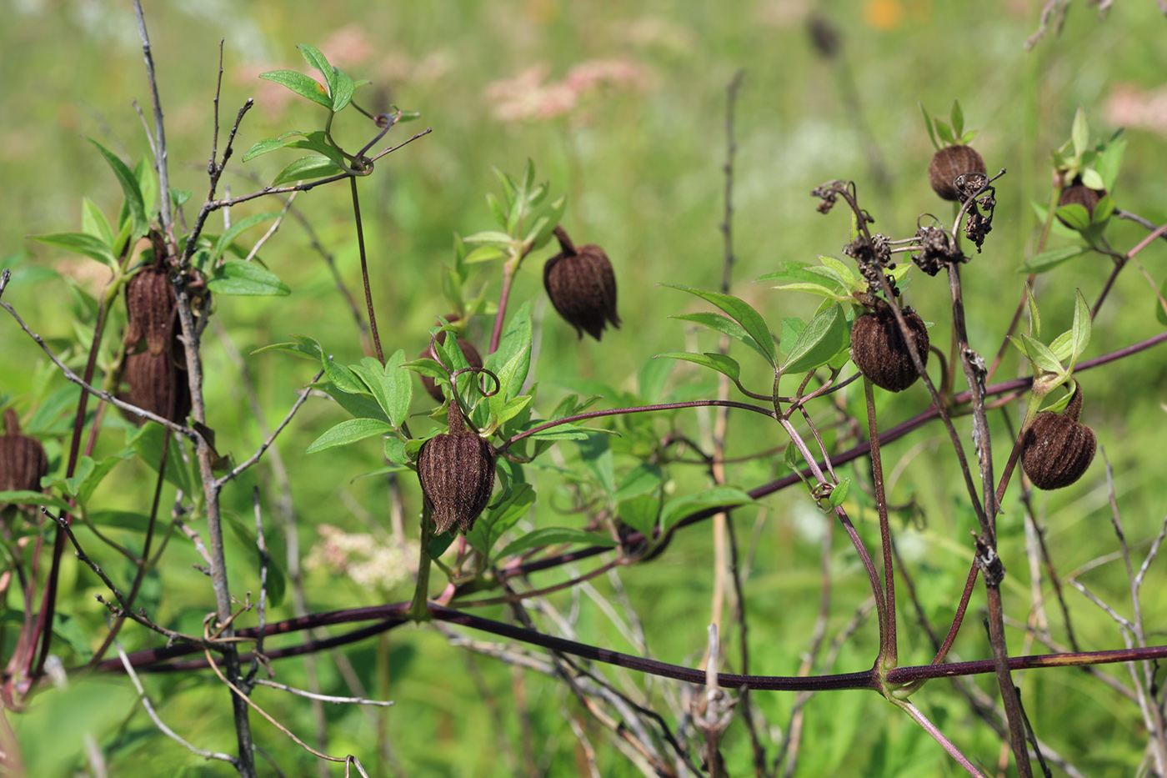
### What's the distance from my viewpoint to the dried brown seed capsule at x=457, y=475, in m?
0.224 metres

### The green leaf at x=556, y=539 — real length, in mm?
25 millimetres

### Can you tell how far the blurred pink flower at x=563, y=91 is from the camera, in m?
0.643 metres

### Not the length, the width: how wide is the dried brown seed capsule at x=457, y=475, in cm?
1.4 centimetres

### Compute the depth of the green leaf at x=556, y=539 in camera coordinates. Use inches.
10.2 inches

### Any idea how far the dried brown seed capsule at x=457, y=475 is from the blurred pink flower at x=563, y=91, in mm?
454 millimetres

